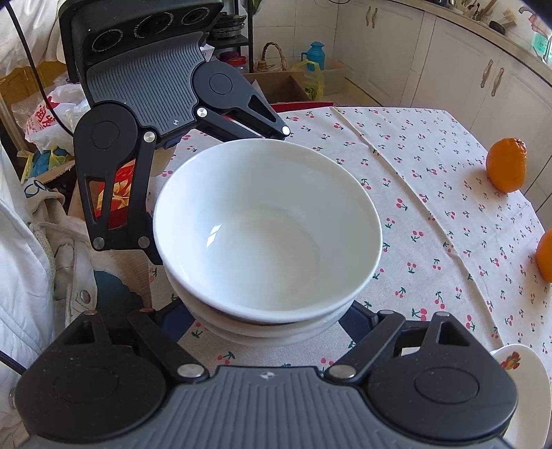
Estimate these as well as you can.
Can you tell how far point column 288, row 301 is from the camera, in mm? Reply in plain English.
The camera sees point column 288, row 301 at a depth of 125 mm.
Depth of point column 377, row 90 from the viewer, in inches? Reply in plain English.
From where the picture was taken, point column 377, row 90 is about 50.8 in away.
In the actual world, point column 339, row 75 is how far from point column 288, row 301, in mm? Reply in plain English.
Between point column 339, row 75 and point column 288, row 301, the distance is 1821 mm.
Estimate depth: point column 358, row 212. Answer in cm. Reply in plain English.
Point column 358, row 212 is at a depth of 12.3 cm.
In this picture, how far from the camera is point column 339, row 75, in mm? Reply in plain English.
Along the camera's viewing axis, point column 339, row 75 is 1462 mm out.
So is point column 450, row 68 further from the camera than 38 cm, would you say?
Yes
